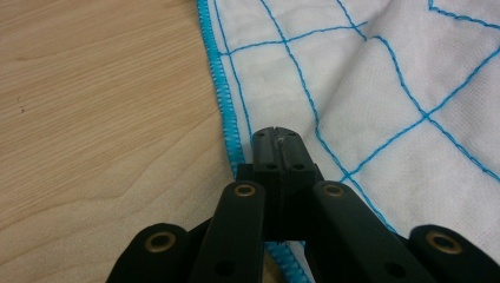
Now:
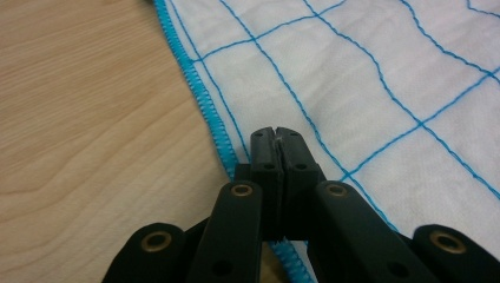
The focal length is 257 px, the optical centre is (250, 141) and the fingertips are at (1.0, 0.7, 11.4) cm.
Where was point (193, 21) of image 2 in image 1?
[230, 16]
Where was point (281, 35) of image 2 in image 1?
[312, 42]
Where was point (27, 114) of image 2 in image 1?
[101, 118]
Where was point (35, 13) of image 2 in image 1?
[100, 14]
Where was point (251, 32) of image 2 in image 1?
[284, 34]
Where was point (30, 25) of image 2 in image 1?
[95, 26]
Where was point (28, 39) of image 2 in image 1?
[95, 40]
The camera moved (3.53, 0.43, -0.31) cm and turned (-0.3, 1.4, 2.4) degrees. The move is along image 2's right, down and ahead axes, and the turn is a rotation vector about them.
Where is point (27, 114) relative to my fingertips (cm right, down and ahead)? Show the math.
Same point in image 1: (101, 118)
Lens distortion: small
Without the rotation = (101, 118) rotated by (0.3, -1.4, -2.4) degrees = (92, 123)
Disparity in x = 92 - 27 = 65 px
Pixels from centre = 92 - 250 = -158 px
Depth = (focal length · move right - pixels from centre · move ahead) / disparity = (257 · 3.53 - (-158) · (-0.31)) / 65 = (907.21 - 48.98) / 65 = 858.23 / 65 = 13.2 cm
Right of the camera = (x - centre x) · depth / focal length = (27 - 250) · 13.2 / 257 = -11.5 cm
Down from the camera = (y - centre y) · depth / focal length = (114 - 141) · 13.2 / 257 = -1.4 cm
From the fingertips = (right, down, depth) - fingertips = (-11.5, -1.4, 13.2) - (1.0, 0.7, 11.4) = (-12.5, -2.1, 1.8) cm
Would the fingertips close on that exact spot? no
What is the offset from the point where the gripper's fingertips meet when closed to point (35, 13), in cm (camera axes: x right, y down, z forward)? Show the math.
Same point in image 1: (100, 14)
Lens distortion: small
Without the rotation = (100, 14) rotated by (0.3, -1.4, -2.4) degrees = (86, 17)
Disparity in x = 86 - 35 = 51 px
Pixels from centre = 86 - 250 = -164 px
Depth = (focal length · move right - pixels from centre · move ahead) / disparity = (257 · 3.53 - (-164) · (-0.31)) / 51 = (907.21 - 50.84) / 51 = 856.37 / 51 = 16.8 cm
Right of the camera = (x - centre x) · depth / focal length = (35 - 250) · 16.8 / 257 = -14.1 cm
Down from the camera = (y - centre y) · depth / focal length = (13 - 141) · 16.8 / 257 = -8.4 cm
From the fingertips = (right, down, depth) - fingertips = (-14.1, -8.4, 16.8) - (1.0, 0.7, 11.4) = (-15.1, -9.1, 5.4) cm
Would the fingertips close on that exact spot? no
